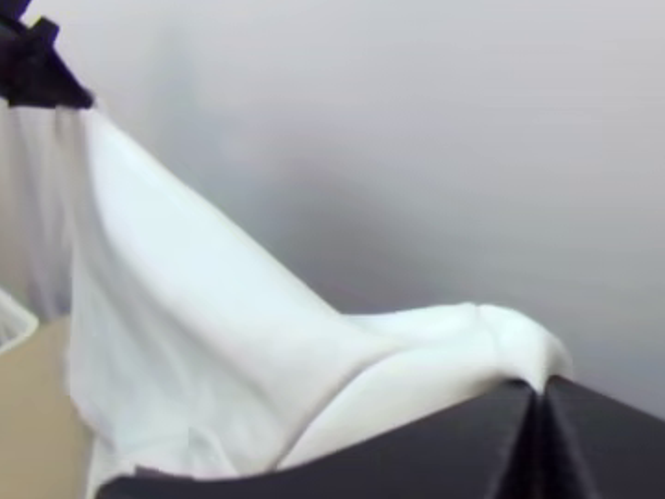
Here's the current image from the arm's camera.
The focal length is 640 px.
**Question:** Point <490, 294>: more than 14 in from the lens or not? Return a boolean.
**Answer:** True

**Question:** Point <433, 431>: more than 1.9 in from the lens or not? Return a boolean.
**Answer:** True

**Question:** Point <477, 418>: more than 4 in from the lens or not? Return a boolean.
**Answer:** False

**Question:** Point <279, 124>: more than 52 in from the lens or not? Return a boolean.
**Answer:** False

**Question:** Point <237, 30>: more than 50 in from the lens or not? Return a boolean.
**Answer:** False

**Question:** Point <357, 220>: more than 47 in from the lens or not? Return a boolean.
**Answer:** False

